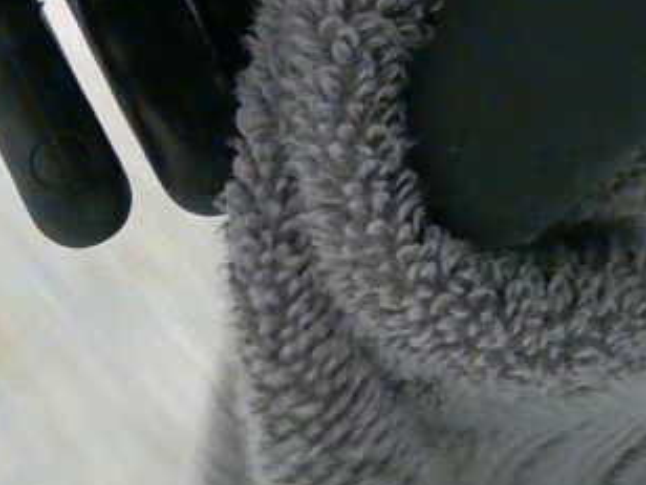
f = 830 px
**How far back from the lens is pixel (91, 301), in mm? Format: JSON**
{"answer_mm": 551}

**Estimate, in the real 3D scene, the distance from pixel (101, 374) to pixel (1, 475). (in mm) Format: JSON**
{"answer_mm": 86}

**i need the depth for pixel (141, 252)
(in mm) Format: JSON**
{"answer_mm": 564}

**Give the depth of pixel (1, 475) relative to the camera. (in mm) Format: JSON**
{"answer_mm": 518}

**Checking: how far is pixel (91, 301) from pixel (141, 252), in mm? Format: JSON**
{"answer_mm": 46}

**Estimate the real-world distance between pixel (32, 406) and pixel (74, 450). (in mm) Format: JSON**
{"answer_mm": 39}

